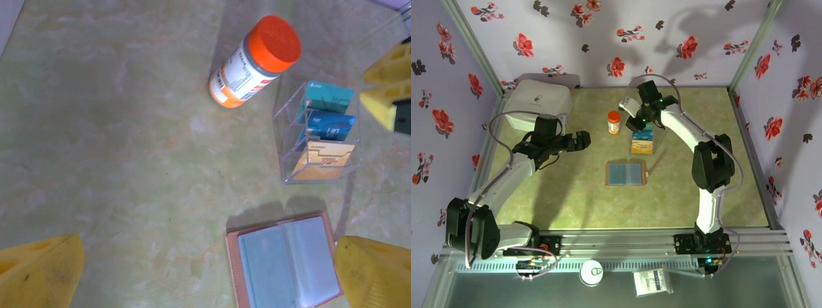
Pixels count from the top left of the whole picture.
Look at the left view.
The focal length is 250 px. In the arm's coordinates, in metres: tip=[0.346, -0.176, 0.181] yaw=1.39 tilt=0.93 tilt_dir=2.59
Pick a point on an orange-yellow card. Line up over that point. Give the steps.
Orange-yellow card: pixel (322, 157)
Spot straight below the gripper: (132, 236)
Offset right in the picture: about 0.230 m
Offset up in the picture: about 0.104 m
Picture right, in the arm's axes = (cos(yaw), sin(yaw)) = (cos(1.39), sin(1.39)) = (0.180, 0.984)
Picture up, in the arm's axes = (-sin(yaw), cos(yaw)) = (-0.984, 0.180)
Move = offset right * picture right + offset up * picture up = 0.230 * (0.180, 0.984) + 0.104 * (-0.984, 0.180) = (-0.061, 0.245) m
New position = tip + move = (0.346, -0.176) + (-0.061, 0.245) = (0.285, 0.069) m
Length of the move = sqrt((-0.061)^2 + 0.245^2) = 0.252 m
Lined up before moving (within 0.02 m)? 0.252 >= 0.02, so no
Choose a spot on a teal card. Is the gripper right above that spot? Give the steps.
Teal card: pixel (328, 97)
Spot straight below the gripper: (132, 236)
Offset right in the picture: about 0.221 m
Offset up in the picture: about 0.176 m
Picture right, in the arm's axes = (cos(yaw), sin(yaw)) = (cos(1.39), sin(1.39)) = (0.180, 0.984)
Picture up, in the arm's axes = (-sin(yaw), cos(yaw)) = (-0.984, 0.180)
Move = offset right * picture right + offset up * picture up = 0.221 * (0.180, 0.984) + 0.176 * (-0.984, 0.180) = (-0.133, 0.249) m
New position = tip + move = (0.346, -0.176) + (-0.133, 0.249) = (0.213, 0.073) m
Length of the move = sqrt((-0.133)^2 + 0.249^2) = 0.282 m
Lined up (within 0.02 m)? 0.282 >= 0.02, so no
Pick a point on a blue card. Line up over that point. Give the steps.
Blue card: pixel (331, 123)
Spot straight below the gripper: (132, 236)
Offset right in the picture: about 0.232 m
Offset up in the picture: about 0.144 m
Picture right, in the arm's axes = (cos(yaw), sin(yaw)) = (cos(1.39), sin(1.39)) = (0.180, 0.984)
Picture up, in the arm's axes = (-sin(yaw), cos(yaw)) = (-0.984, 0.180)
Move = offset right * picture right + offset up * picture up = 0.232 * (0.180, 0.984) + 0.144 * (-0.984, 0.180) = (-0.100, 0.254) m
New position = tip + move = (0.346, -0.176) + (-0.100, 0.254) = (0.246, 0.078) m
Length of the move = sqrt((-0.100)^2 + 0.254^2) = 0.273 m
Lined up before moving (within 0.02 m)? 0.273 >= 0.02, so no
